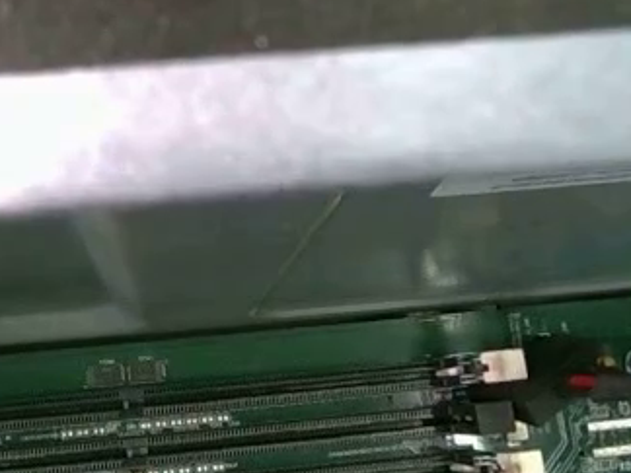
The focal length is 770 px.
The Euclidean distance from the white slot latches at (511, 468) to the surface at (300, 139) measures 15 cm.
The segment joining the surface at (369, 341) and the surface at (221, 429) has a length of 4 cm.
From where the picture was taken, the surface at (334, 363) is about 17 cm away.
